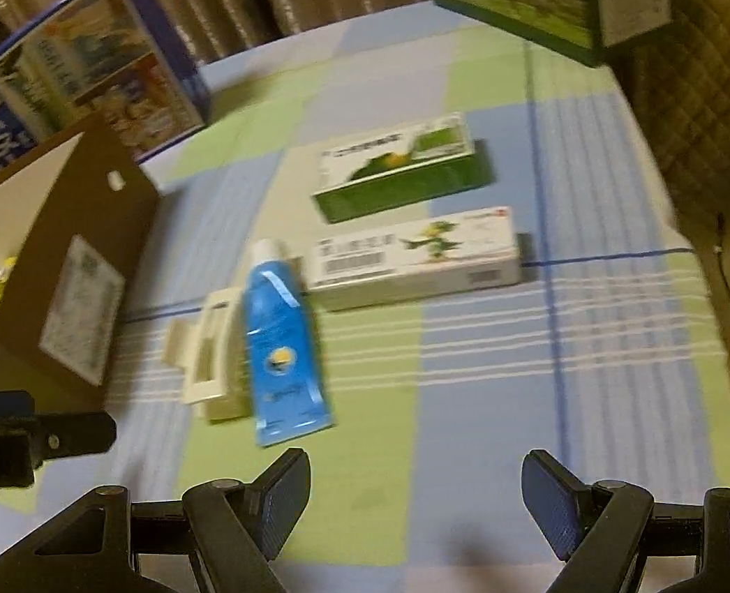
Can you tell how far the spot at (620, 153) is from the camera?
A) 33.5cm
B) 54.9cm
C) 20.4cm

A) 33.5cm

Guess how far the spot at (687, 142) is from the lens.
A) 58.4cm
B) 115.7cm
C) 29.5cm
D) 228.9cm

A) 58.4cm

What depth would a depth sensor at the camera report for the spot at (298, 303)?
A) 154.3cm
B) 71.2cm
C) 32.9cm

C) 32.9cm

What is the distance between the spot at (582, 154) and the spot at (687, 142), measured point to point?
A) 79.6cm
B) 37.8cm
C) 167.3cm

B) 37.8cm

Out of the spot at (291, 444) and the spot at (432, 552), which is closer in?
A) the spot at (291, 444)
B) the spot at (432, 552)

B) the spot at (432, 552)

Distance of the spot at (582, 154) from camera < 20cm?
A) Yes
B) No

B) No

